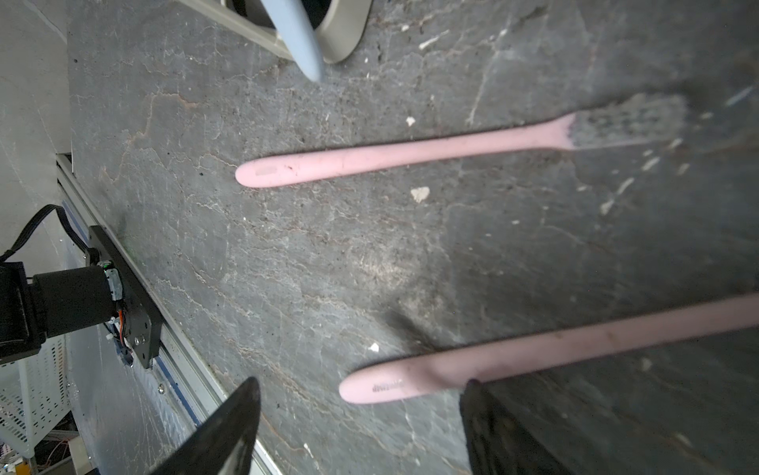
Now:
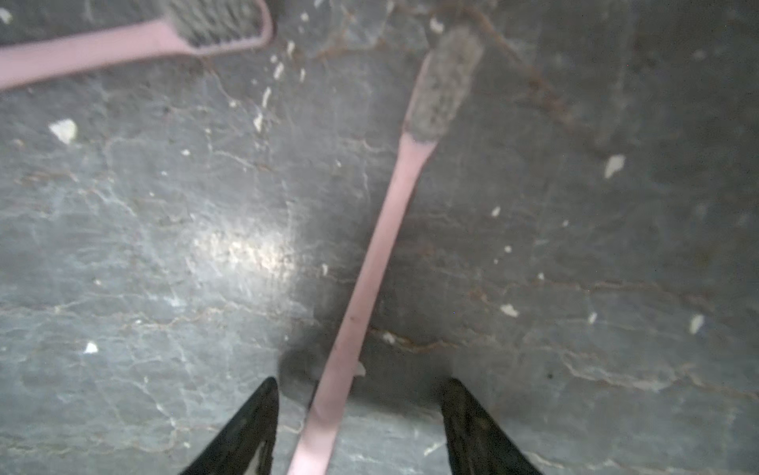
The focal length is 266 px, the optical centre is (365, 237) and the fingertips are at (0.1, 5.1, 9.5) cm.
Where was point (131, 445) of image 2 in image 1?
[372, 435]
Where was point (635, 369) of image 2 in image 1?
out of view
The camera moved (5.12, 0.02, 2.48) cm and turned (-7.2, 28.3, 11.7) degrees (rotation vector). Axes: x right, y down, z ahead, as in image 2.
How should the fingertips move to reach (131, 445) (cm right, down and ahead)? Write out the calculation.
Match in image 1: (372, 435)
Lens distortion: small
Corrected for the turn = (372, 435) rotated by (7.2, -28.3, -11.7) degrees = (276, 407)
Shift in x = 276 − 131 = 145 px
Pixels from centre = 276 − 365 = -89 px
Depth = (focal length × move right − pixels from centre × move ahead) ÷ shift = (266 × 5.12 − (-89) × 2.48) ÷ 145 = (1361.92 − (-220.72)) ÷ 145 = 1582.64 ÷ 145 = 10.9 cm
Right of the camera ≈ -9.6 cm
Down from the camera ≈ 8.0 cm
From the fingertips = (right, down, depth) − fingertips = (-9.6, 8.0, 10.9) − (0.1, 5.1, 9.5) = (-9.7, 2.9, 1.4) cm
If I closed now, would that point be between the fingertips? no
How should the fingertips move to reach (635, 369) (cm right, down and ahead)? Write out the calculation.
Match in image 1: out of view, so can't triangulate
Estimated depth ≈ 9.1 cm
Right of the camera ≈ 9.3 cm
Down from the camera ≈ 4.2 cm
From the fingertips = (right, down, depth) − fingertips = (9.3, 4.2, 9.1) − (0.1, 5.1, 9.5) = (9.2, -0.9, -0.4) cm
If I closed now, would that point be between the fingertips? no
